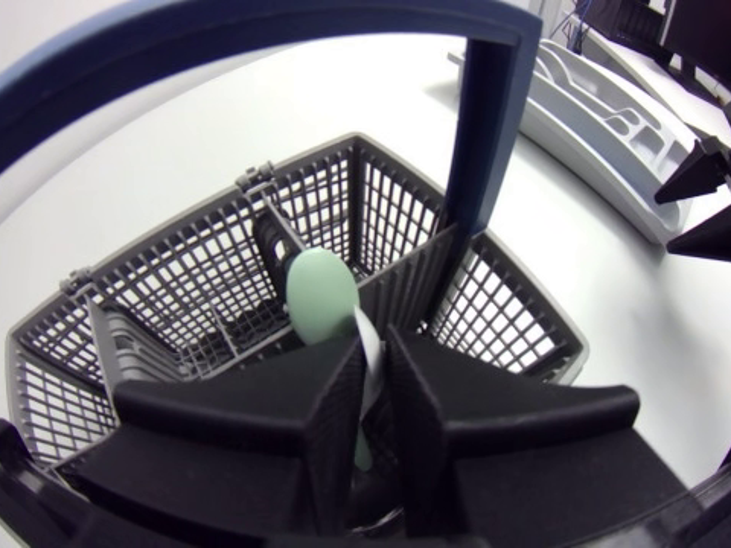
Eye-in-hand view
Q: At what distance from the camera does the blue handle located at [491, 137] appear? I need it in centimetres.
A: 9.1 centimetres.
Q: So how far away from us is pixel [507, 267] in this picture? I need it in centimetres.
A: 13.1 centimetres.
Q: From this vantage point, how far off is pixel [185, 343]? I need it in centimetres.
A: 19.0 centimetres.
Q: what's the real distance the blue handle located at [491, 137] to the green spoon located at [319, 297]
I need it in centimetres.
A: 7.4 centimetres.
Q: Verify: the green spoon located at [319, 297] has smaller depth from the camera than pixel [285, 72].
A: Yes.
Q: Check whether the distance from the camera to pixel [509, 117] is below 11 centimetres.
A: Yes.
